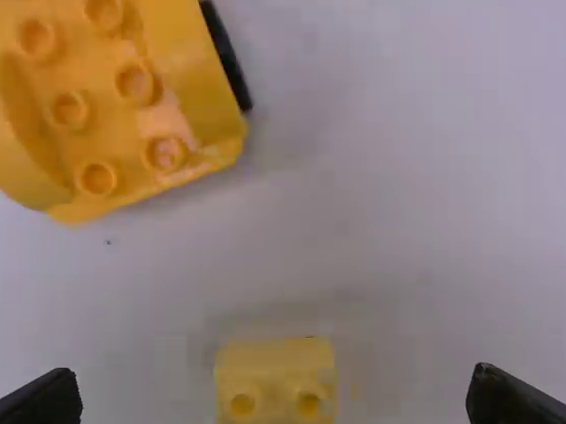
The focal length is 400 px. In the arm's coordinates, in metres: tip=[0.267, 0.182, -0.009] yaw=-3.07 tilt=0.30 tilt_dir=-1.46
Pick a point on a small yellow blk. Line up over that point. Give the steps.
Small yellow blk: pixel (277, 412)
Spot straight below the gripper: (273, 378)
Gap right in the image ≈ 0.000 m
Gap up in the image ≈ -0.008 m
Image right, in the arm's axes = (cos(yaw), sin(yaw)) = (cos(-3.07), sin(-3.07)) = (-0.997, -0.072)
Image up, in the arm's axes = (-sin(yaw), cos(yaw)) = (0.072, -0.997)
Move = gap right * image right + gap up * image up = 0.000 * (-0.997, -0.072) + (-0.008) * (0.072, -0.997) = (-0.001, 0.008) m
Target = tip + move = (0.267, 0.182) + (-0.001, 0.008) = (0.266, 0.190) m
Distance to move = sqrt((-0.001)^2 + 0.008^2) = 0.008 m
Lined up before the move (within 0.02 m)? 0.008 < 0.02, so yes
